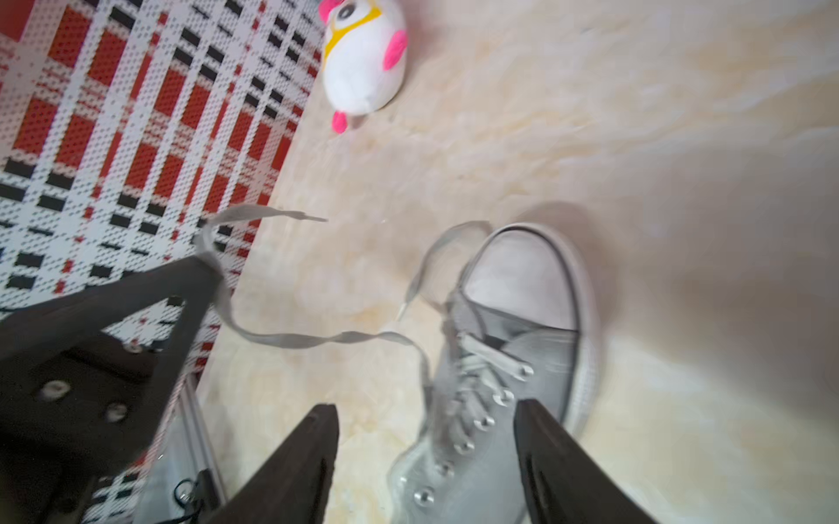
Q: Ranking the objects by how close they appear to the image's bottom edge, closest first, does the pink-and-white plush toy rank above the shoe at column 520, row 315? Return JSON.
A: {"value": "no"}
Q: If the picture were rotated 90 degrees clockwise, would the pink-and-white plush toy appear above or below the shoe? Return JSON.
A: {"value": "above"}
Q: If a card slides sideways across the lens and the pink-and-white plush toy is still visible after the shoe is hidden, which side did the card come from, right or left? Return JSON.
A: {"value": "right"}
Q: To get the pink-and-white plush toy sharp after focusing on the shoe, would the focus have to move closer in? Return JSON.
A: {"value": "no"}
